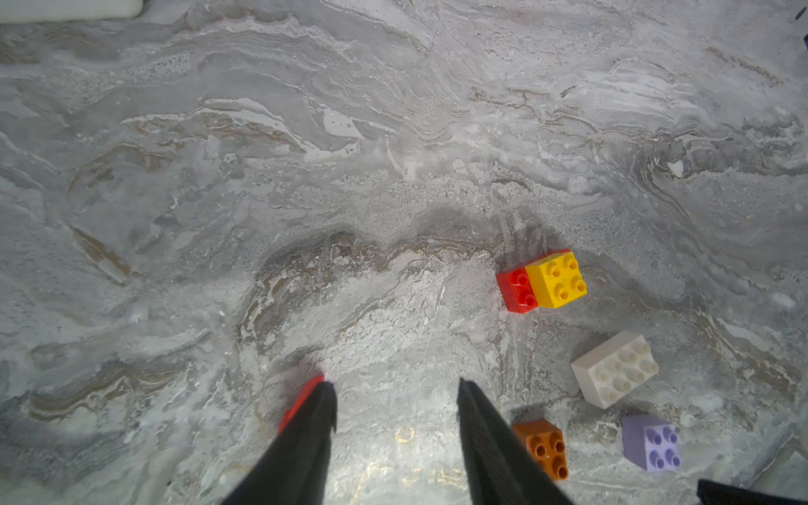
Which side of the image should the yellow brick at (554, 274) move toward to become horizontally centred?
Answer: left
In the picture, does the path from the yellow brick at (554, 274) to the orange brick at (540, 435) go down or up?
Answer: down
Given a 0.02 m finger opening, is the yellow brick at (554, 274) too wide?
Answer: yes
